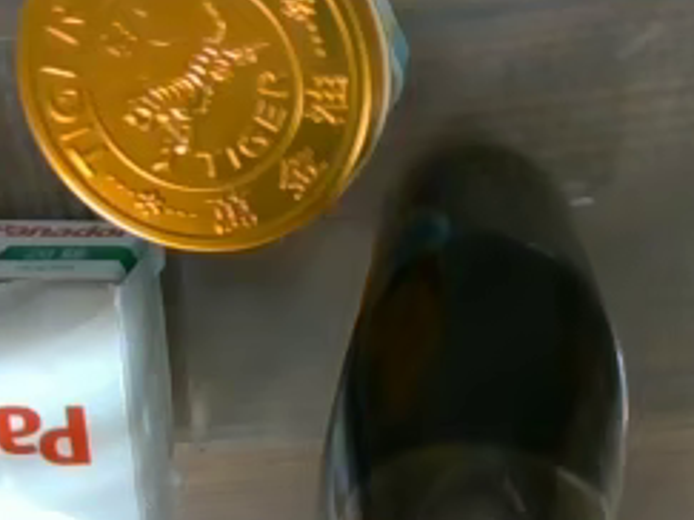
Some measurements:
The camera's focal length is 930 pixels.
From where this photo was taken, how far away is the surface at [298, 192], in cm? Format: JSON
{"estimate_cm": 10.8}
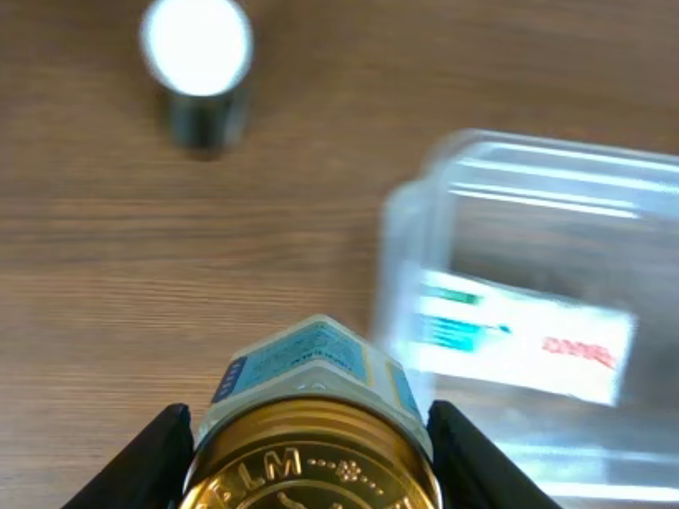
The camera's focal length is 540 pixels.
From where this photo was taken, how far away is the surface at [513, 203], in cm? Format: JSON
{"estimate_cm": 30.7}
